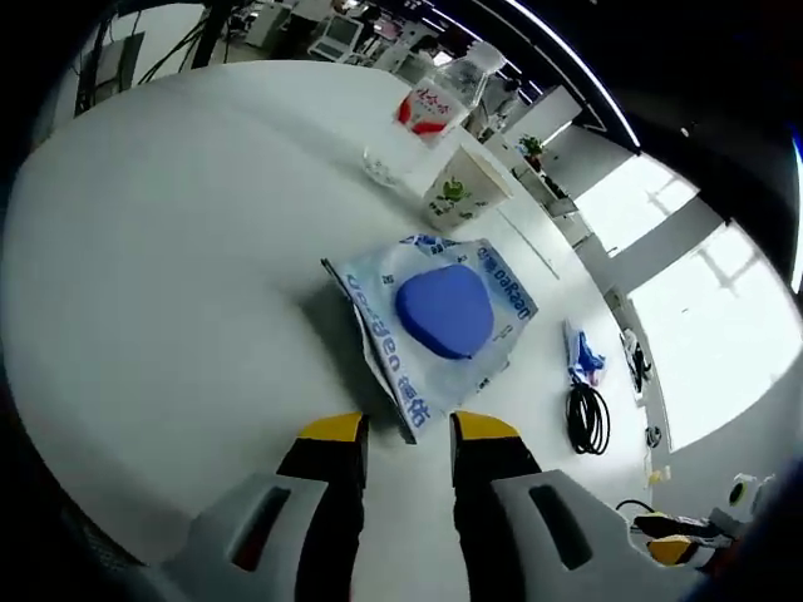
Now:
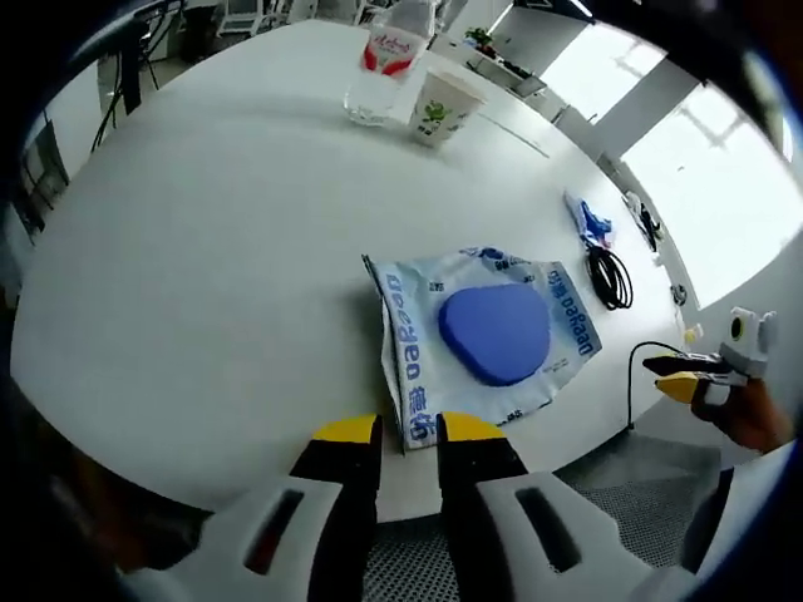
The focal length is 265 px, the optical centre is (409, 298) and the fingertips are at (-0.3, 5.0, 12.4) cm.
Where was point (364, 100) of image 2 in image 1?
[385, 155]
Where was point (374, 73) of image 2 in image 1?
[404, 127]
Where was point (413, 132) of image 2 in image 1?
[424, 208]
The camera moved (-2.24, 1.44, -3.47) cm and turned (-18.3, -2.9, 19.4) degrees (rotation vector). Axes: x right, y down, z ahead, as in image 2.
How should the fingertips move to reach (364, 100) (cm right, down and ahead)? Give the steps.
In image 1: (385, 155)
Lens distortion: too large to triangulate
Depth by eye ≈ 20.8 cm
Right of the camera ≈ -4.5 cm
Down from the camera ≈ -19.8 cm
From the fingertips = (right, down, depth) - fingertips = (-4.5, -19.8, 20.8) - (-0.3, 5.0, 12.4) = (-4.2, -24.8, 8.4) cm
Would the fingertips close on that exact spot? no
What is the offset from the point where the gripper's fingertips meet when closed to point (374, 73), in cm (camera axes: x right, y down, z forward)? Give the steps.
In image 1: (404, 127)
Lens distortion: too large to triangulate
Depth by eye ≈ 17.8 cm
Right of the camera ≈ -3.3 cm
Down from the camera ≈ -21.0 cm
From the fingertips = (right, down, depth) - fingertips = (-3.3, -21.0, 17.8) - (-0.3, 5.0, 12.4) = (-3.0, -26.0, 5.4) cm
Would the fingertips close on that exact spot? no
